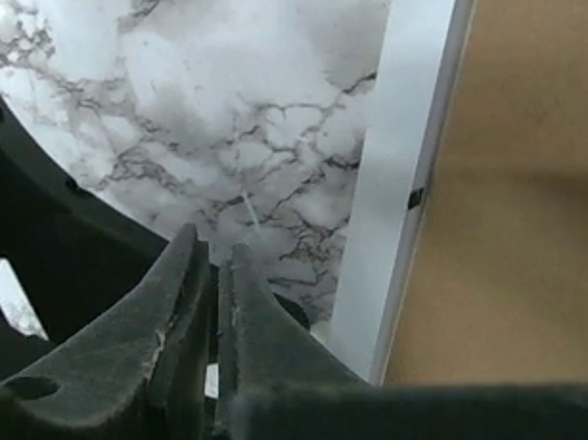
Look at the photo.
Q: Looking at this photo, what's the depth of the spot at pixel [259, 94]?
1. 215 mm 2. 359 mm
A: 1
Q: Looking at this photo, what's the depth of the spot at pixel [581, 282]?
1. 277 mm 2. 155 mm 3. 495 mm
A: 2
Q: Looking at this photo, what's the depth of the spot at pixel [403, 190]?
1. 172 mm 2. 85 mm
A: 1
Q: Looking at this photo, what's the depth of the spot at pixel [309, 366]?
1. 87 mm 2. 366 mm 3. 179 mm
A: 1
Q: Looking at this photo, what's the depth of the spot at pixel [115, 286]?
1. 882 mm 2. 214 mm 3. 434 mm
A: 2
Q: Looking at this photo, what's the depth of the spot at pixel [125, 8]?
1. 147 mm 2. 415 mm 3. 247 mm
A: 3
